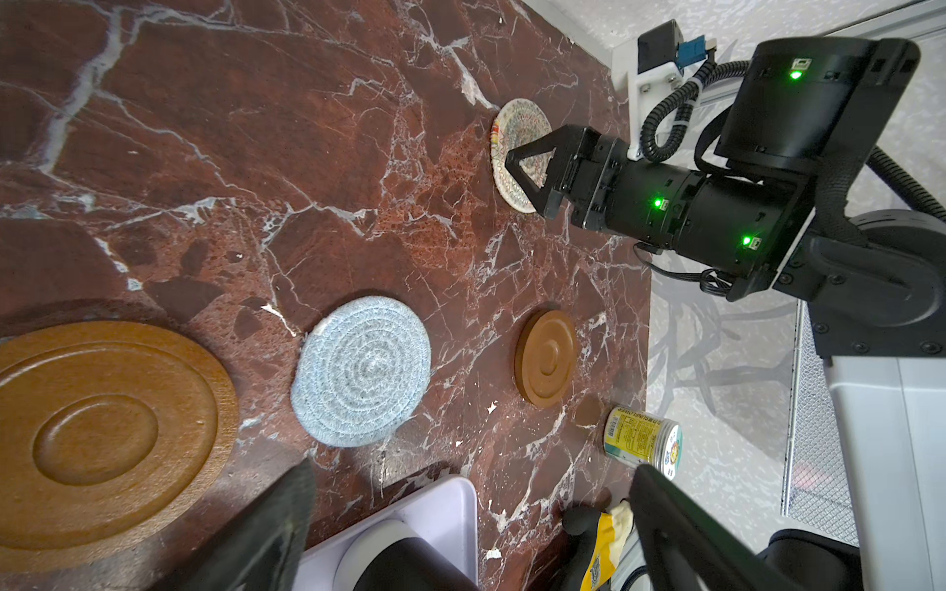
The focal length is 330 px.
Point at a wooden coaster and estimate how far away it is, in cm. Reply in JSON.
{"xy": [119, 411], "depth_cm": 16.6}
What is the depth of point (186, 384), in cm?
18.0
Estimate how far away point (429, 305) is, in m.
0.29
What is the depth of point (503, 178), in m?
0.33
